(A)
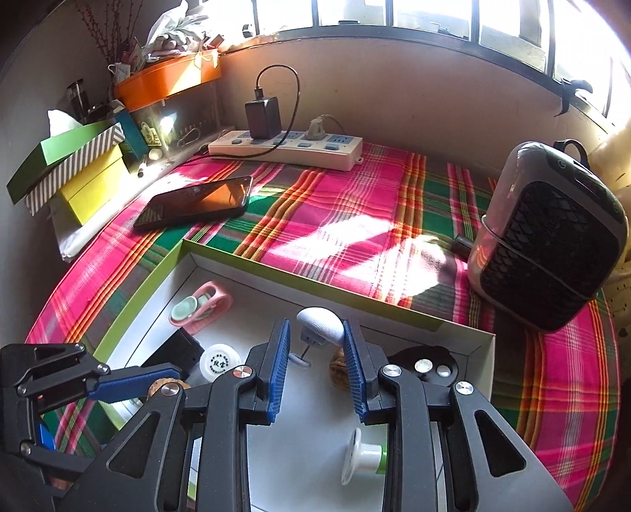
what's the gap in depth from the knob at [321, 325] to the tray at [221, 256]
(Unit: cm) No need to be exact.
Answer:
Roughly 6 cm.
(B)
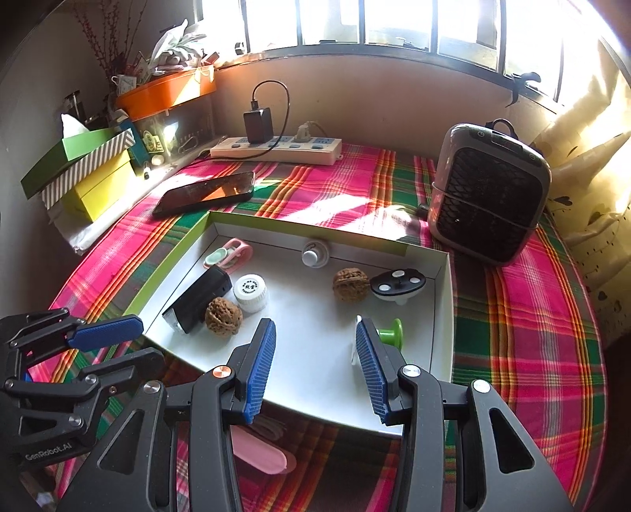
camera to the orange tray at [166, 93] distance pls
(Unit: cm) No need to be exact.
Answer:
Roughly 34 cm.
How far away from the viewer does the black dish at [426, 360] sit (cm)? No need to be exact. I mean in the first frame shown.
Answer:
Roughly 12 cm.
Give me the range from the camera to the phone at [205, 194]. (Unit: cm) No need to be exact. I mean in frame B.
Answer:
Roughly 32 cm.
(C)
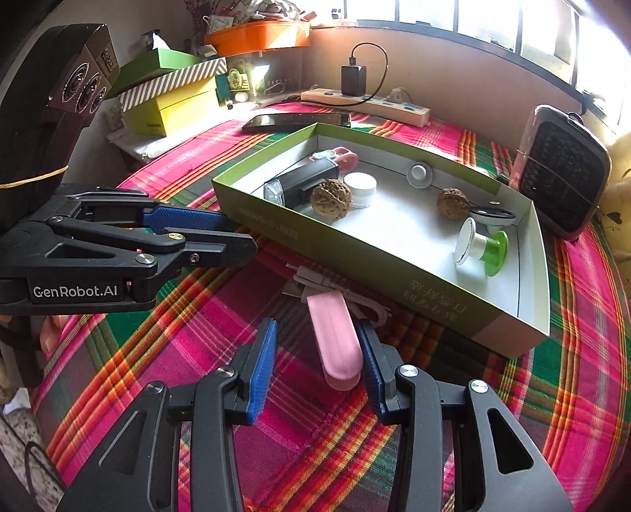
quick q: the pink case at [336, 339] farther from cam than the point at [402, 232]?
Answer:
No.
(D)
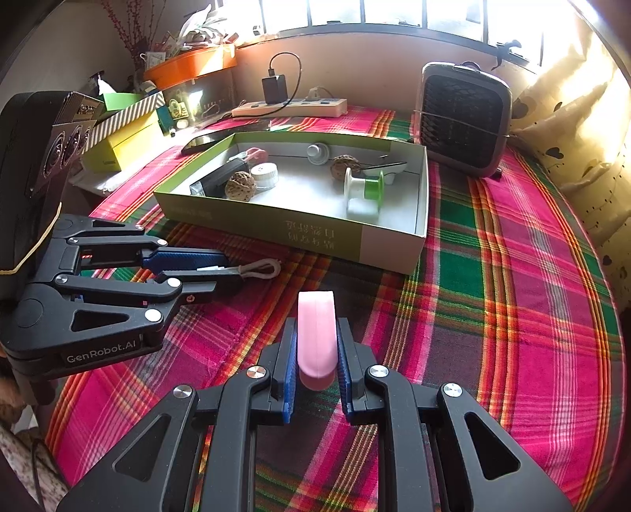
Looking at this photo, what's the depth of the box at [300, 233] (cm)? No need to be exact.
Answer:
Roughly 16 cm.
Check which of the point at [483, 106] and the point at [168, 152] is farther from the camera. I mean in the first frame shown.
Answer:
The point at [168, 152].
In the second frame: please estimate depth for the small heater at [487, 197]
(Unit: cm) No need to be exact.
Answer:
Roughly 17 cm.
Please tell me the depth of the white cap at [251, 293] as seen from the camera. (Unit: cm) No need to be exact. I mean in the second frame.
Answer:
Roughly 19 cm.
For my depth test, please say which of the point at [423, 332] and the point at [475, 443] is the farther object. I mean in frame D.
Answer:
The point at [423, 332].
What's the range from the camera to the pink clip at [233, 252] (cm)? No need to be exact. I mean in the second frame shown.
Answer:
Roughly 22 cm.
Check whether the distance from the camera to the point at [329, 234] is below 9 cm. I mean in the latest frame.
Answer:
No.
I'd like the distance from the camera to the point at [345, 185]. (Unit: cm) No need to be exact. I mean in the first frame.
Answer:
Roughly 28 cm.
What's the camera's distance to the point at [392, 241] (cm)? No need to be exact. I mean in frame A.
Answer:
Roughly 22 cm.
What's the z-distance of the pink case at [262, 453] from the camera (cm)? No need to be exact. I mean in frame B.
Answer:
Roughly 10 cm.
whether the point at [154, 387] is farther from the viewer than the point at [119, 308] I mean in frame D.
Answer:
Yes.
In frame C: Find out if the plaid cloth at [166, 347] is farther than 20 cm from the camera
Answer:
No.
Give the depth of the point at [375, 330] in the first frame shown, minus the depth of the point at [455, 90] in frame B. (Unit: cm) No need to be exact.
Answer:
-15 cm.
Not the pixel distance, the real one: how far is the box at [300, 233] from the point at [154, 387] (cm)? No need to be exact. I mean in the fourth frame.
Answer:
Roughly 14 cm.
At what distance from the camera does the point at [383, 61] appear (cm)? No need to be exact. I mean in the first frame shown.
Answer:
Roughly 28 cm.
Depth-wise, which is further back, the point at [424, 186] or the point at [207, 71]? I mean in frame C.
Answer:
The point at [207, 71].
